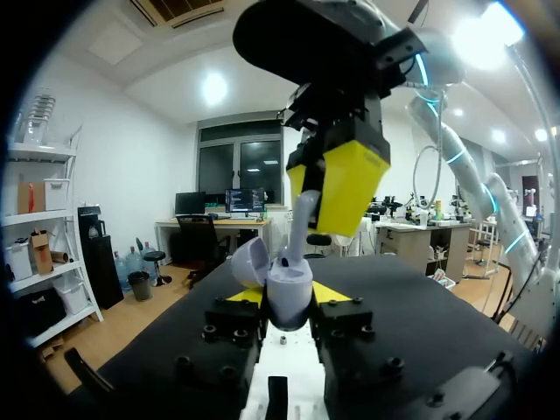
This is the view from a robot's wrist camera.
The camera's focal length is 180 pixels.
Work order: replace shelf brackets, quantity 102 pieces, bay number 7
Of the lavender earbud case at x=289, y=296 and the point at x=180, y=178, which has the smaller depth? Comparing the lavender earbud case at x=289, y=296 and the point at x=180, y=178, the smaller distance from the camera belongs to the lavender earbud case at x=289, y=296.
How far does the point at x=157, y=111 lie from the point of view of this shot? The depth of the point at x=157, y=111 is 2.02 metres.
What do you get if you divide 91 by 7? Thirteen
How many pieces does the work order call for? The work order calls for 102 pieces.
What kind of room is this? A lab or workshop
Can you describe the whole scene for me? A gripper holds a small pale lavender object with an open lid above a dark tabletop, with another yellow and black device close by. White robot arms with glowing blue lights stand on the right. Behind them are desks with monitors, a black chair, and white shelves holding boxes and other items.
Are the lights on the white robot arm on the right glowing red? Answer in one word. Blue
